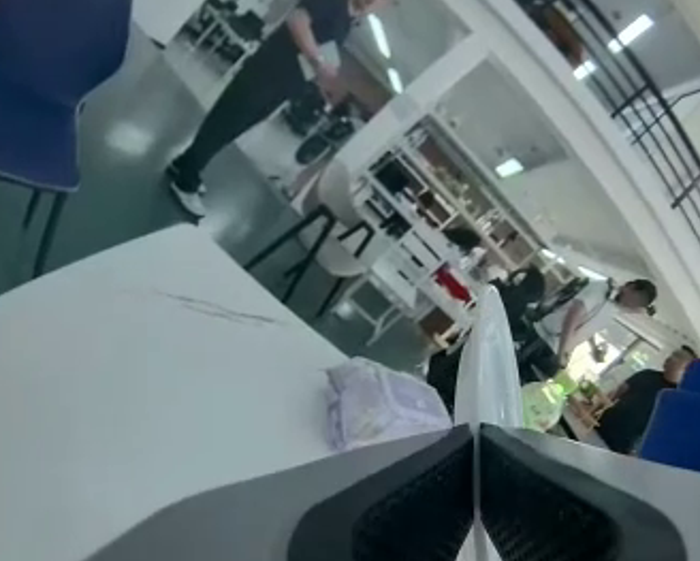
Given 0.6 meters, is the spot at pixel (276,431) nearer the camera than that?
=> yep
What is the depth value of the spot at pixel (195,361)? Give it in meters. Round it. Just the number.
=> 0.3
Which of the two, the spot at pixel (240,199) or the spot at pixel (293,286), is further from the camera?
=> spot at pixel (240,199)
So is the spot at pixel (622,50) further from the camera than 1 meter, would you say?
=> yep
